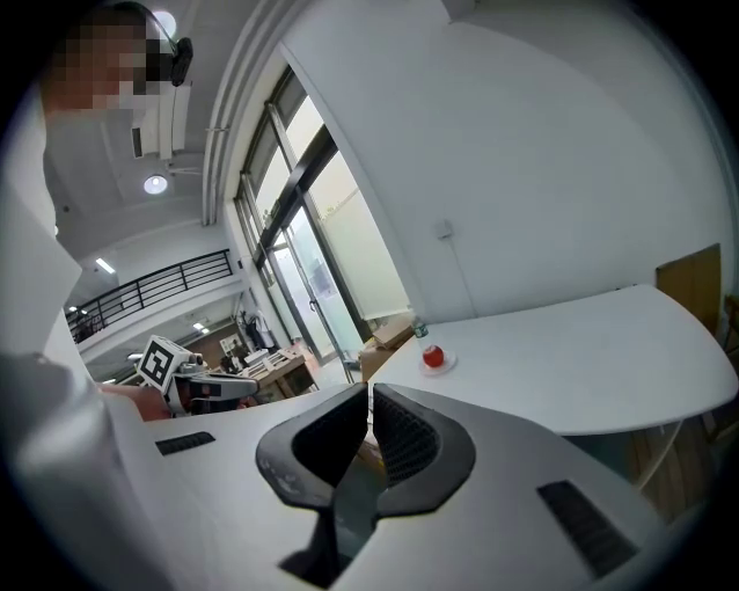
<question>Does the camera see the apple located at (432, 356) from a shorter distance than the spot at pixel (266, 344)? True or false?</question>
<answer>True.</answer>
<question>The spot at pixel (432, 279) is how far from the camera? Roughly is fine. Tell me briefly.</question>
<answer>It's 1.0 meters away.</answer>
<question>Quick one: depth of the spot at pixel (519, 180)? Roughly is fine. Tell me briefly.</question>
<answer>The depth is 0.5 meters.</answer>
